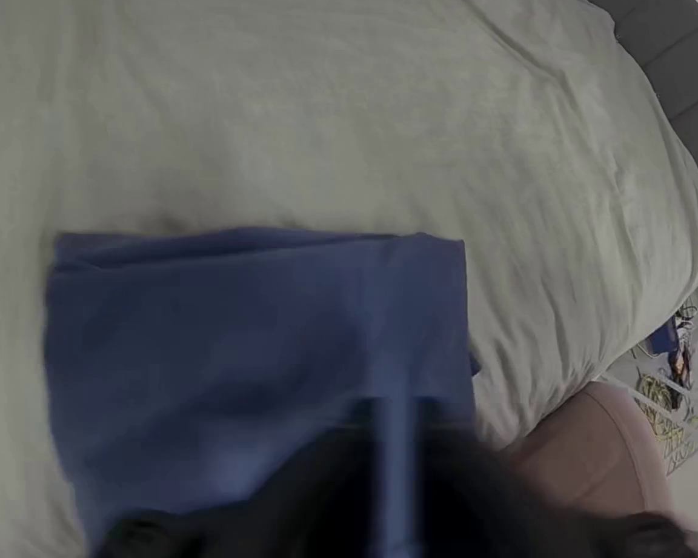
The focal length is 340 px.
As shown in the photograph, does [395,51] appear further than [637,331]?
No

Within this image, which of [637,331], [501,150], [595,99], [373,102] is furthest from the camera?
[595,99]

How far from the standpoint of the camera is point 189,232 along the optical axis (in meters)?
0.17

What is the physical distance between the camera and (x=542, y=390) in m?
0.26

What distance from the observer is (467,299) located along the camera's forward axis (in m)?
0.23

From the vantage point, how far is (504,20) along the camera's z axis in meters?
0.36

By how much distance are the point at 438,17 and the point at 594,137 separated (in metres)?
0.27

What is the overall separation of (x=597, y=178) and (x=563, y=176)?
0.282 ft

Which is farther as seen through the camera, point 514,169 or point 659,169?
point 659,169

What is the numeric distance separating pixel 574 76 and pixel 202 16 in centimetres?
51.8

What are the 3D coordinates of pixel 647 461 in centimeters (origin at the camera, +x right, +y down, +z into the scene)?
(29.6, 20.1, 23.2)

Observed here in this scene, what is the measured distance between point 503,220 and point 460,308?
0.09 meters

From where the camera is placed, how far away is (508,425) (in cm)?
24.3

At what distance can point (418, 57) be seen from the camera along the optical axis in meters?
0.27

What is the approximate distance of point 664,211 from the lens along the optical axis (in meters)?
0.41

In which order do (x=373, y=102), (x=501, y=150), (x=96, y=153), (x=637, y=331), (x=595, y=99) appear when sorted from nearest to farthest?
(x=96, y=153)
(x=373, y=102)
(x=501, y=150)
(x=637, y=331)
(x=595, y=99)

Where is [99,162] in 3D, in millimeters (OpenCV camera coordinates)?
(-145, -62, 159)

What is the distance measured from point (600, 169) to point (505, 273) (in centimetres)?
26.8

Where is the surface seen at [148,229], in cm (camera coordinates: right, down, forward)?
(-10.7, -2.4, 16.4)

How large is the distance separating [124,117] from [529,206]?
0.32m

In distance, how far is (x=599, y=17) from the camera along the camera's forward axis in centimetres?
53.6

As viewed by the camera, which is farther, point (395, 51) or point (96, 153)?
point (395, 51)

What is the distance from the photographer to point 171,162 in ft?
0.57
